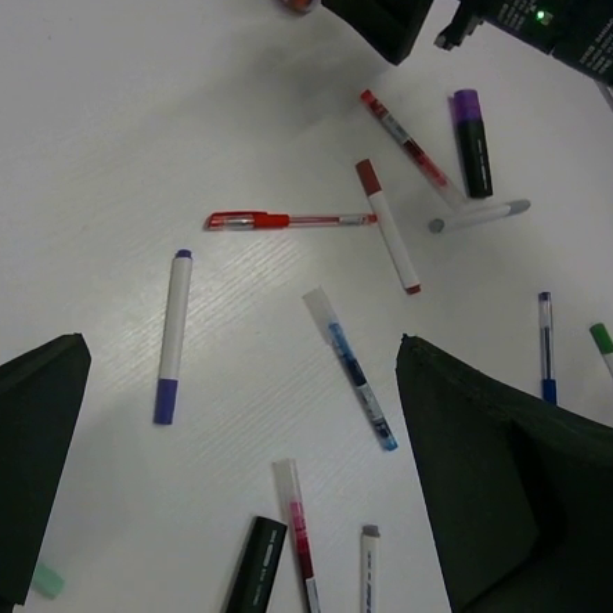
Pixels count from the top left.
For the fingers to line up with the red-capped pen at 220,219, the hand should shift 0.022m to the left.
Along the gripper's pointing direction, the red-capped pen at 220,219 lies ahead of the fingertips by 0.215m.
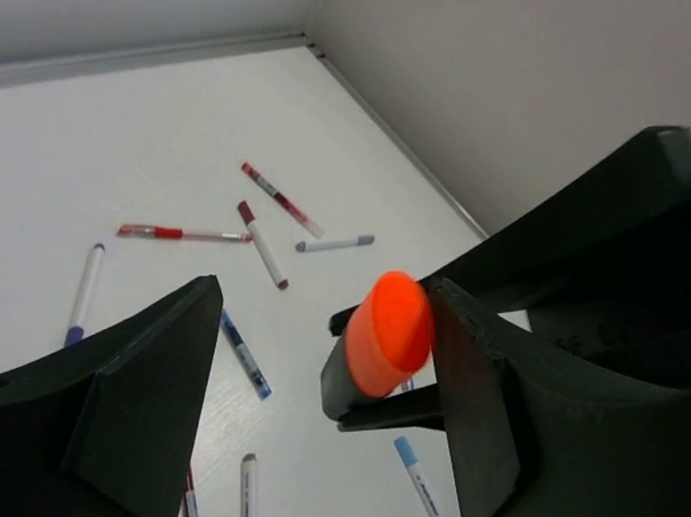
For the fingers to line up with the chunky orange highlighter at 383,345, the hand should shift 0.017m to the right.
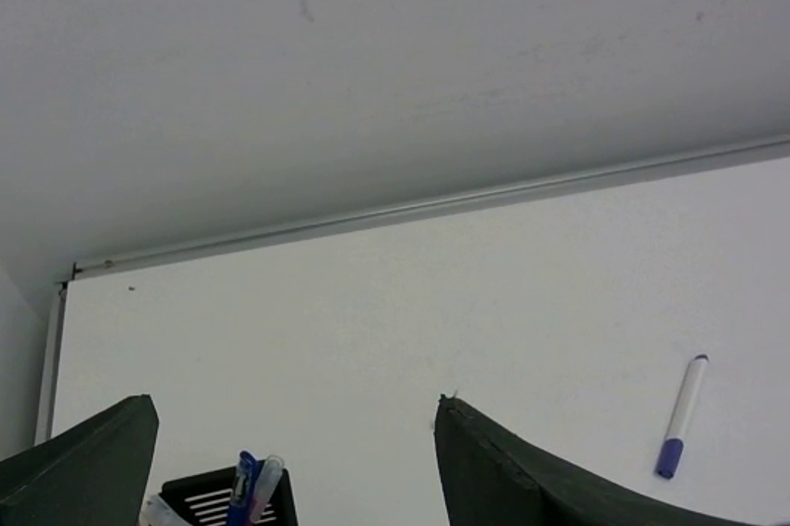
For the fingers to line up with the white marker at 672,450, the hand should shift 0.282m to the right.
